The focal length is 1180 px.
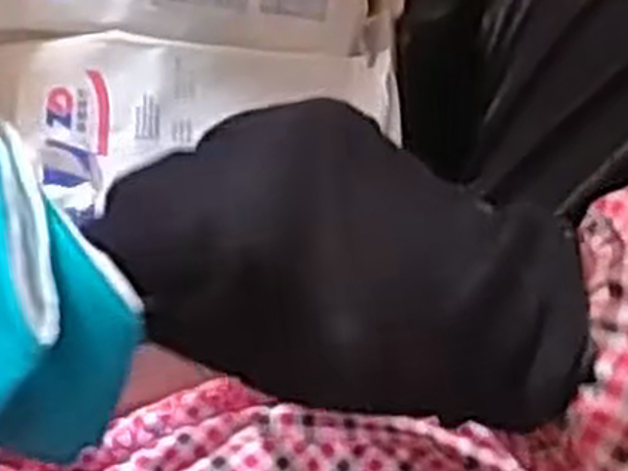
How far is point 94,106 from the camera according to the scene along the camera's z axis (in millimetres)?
515

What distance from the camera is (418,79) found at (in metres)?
0.658

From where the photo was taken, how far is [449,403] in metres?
0.315

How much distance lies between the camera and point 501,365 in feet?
1.032

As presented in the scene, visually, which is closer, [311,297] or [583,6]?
[311,297]

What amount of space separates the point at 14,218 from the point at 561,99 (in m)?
0.249

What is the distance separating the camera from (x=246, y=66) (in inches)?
21.12

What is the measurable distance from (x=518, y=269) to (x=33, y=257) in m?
0.129

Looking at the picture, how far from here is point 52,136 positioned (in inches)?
20.04

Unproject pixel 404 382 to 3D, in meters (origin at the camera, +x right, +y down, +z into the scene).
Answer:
(0.023, 0.038, 0.310)

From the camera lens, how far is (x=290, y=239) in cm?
29.7

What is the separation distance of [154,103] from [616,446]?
0.281 metres

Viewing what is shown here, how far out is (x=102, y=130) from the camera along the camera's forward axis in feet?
1.688

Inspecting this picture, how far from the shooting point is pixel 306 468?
0.454 meters

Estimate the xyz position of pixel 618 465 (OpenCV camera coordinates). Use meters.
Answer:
(0.078, 0.059, 0.314)

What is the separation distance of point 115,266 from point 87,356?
27mm

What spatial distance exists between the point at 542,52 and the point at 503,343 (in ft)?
0.654

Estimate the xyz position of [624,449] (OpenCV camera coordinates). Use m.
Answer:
(0.079, 0.055, 0.310)

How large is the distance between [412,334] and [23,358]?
0.100 meters
